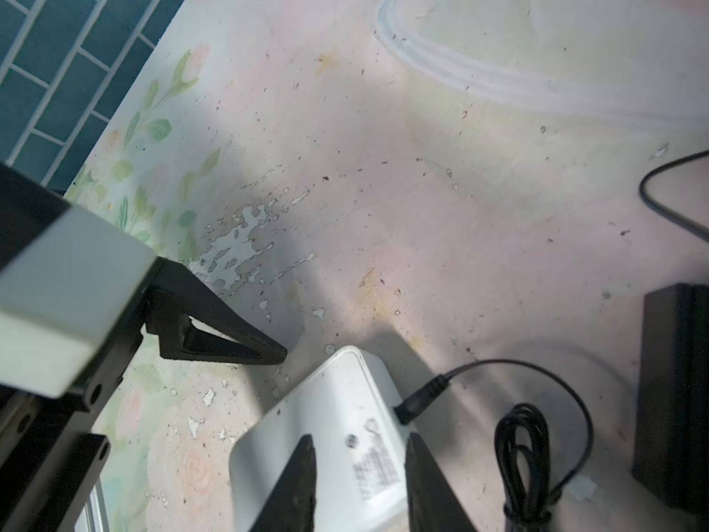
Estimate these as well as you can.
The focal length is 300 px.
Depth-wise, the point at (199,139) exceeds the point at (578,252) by 16.8 centimetres.
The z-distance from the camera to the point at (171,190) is 30.6 centimetres.
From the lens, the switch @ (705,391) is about 8.9 centimetres away.
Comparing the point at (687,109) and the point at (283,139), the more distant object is the point at (283,139).
